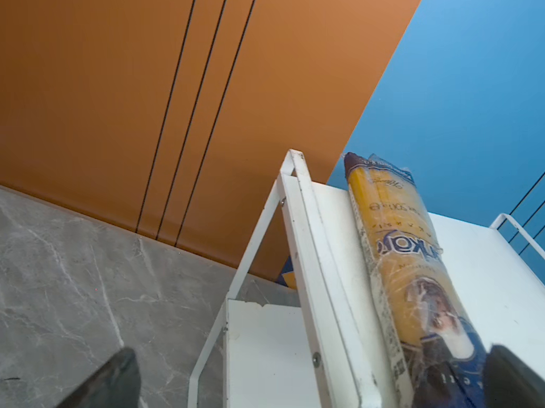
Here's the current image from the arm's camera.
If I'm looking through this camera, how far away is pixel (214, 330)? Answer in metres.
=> roughly 0.464 metres
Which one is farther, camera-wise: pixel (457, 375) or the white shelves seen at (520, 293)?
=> the white shelves seen at (520, 293)
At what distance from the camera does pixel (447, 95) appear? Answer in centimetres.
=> roughly 49.2 centimetres
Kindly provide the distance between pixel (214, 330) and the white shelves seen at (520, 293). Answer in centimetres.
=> roughly 34.5 centimetres
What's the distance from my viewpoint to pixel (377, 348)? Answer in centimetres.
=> roughly 21.8 centimetres
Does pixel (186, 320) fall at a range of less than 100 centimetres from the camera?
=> yes
